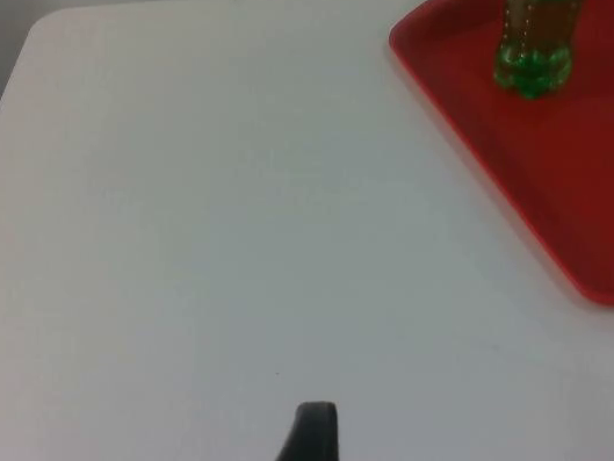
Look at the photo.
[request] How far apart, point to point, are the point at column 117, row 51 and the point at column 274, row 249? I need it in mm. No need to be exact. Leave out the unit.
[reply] 308
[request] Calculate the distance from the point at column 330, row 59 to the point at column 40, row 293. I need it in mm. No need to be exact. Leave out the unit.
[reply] 332
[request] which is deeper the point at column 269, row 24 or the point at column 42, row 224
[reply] point at column 269, row 24
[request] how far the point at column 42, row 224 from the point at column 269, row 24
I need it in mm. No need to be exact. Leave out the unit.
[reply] 304
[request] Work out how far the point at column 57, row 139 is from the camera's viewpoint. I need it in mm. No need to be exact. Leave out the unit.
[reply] 619
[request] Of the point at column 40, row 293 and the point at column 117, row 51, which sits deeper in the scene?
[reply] point at column 117, row 51
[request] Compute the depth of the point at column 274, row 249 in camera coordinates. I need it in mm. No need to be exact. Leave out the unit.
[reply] 515
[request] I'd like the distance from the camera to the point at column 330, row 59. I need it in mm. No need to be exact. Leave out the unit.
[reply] 665
